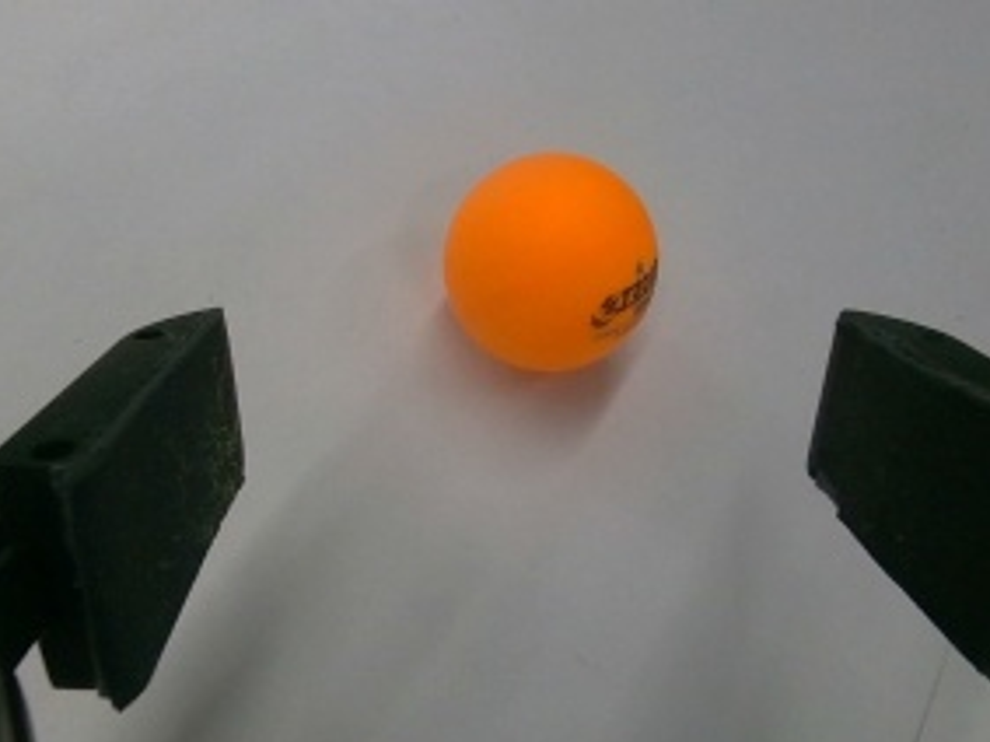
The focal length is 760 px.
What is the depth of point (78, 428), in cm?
7.5
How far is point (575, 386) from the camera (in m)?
0.157
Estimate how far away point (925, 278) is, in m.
0.193
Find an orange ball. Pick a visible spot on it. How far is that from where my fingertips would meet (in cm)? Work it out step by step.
Where the fingertips would meet: at (512, 387), depth ≈ 10.8 cm
Orange ball: at (554, 250), depth ≈ 12.5 cm
Forward = object depth - fingertip depth = 12.5 - 10.8 = 1.7 cm
Right of the fingertips ≈ 0.8 cm
Down from the fingertips ≈ -2.3 cm
Straight-line distance = √(forward² + right² + down²) = √(1.7² + 0.8² + (-2.3)²) = 3.0 cm
